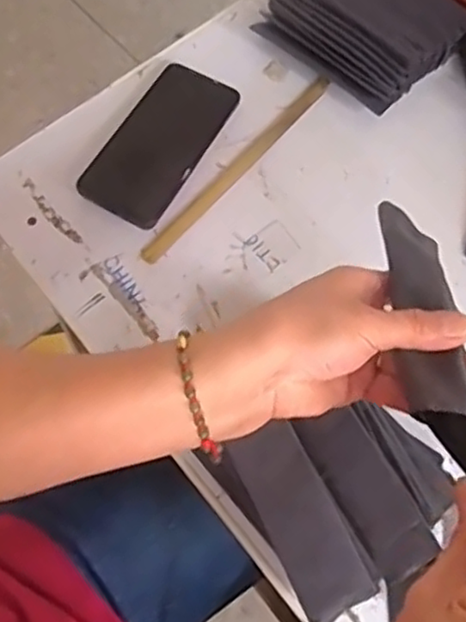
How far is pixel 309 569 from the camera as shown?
45.6 centimetres

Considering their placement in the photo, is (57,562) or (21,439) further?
(57,562)

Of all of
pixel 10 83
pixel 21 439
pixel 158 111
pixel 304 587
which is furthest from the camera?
pixel 10 83

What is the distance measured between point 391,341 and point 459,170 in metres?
0.301

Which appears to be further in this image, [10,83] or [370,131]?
[10,83]

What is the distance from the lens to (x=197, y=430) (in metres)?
0.367

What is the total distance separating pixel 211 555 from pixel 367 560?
17.3 cm

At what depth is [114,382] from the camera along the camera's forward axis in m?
0.360

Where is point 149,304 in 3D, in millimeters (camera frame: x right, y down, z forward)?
(-68, -7, 557)

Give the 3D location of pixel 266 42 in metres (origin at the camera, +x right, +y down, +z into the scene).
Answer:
(0.034, -0.264, 0.647)

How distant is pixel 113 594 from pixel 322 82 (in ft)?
1.544

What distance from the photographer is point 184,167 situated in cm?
58.0

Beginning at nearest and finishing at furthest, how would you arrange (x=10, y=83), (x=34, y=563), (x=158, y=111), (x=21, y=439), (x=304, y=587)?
(x=21, y=439) < (x=304, y=587) < (x=34, y=563) < (x=158, y=111) < (x=10, y=83)

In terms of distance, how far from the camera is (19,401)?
362 millimetres

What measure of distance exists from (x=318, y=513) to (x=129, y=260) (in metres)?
0.243

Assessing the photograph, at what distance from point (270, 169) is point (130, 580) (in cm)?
34.9

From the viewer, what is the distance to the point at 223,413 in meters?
0.366

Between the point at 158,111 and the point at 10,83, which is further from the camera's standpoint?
the point at 10,83

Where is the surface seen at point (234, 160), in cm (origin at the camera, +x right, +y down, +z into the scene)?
(0.1, -13.6, 60.3)

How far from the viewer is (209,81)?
2.025 feet

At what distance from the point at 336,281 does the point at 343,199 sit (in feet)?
0.741

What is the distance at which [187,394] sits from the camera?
357mm

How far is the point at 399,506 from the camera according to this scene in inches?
18.41
